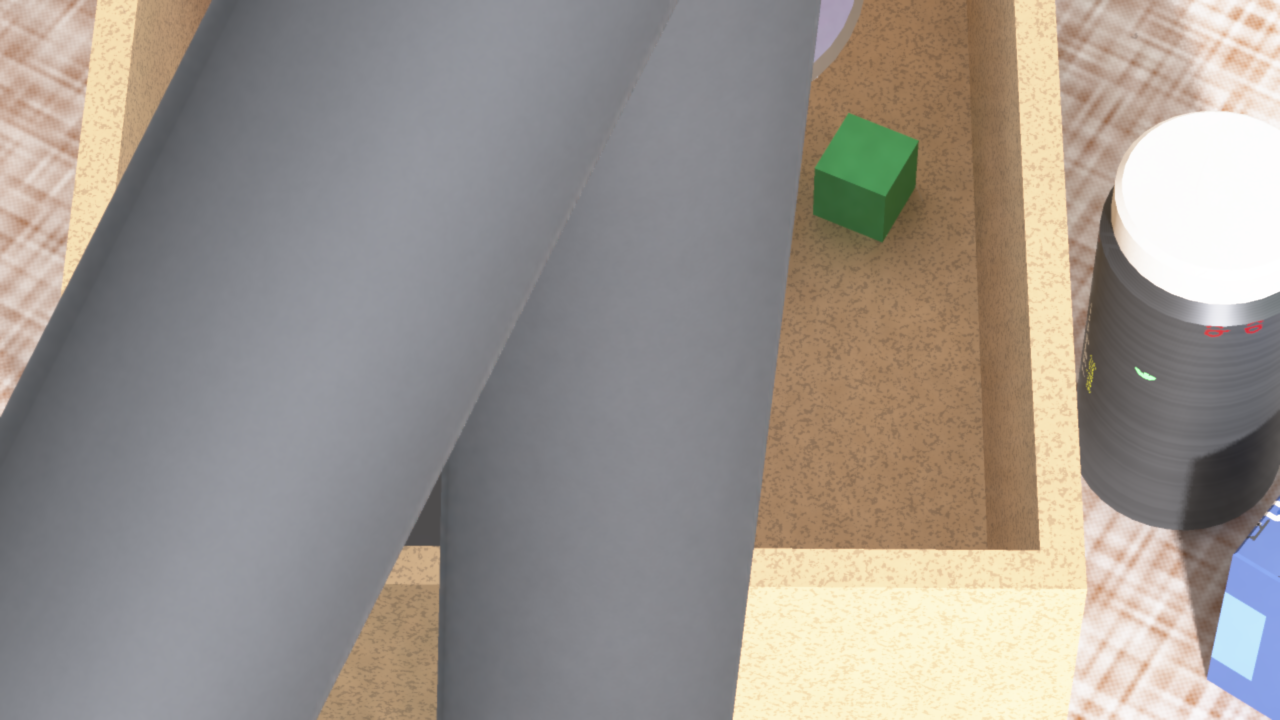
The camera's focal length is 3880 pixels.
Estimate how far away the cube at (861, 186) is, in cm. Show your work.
True size ≈ 3.4 cm
Edge pixels: (845, 227), (885, 127)
Apparent size = √((885 - 845)² + (227 - 127)²) = 108 px
Distance = focal length × true size / apparent size = 3880 × 3.4 / 108 = 122.1 cm
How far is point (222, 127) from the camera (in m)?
0.511
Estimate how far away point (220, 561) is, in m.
0.505
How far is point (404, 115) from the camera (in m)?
0.506
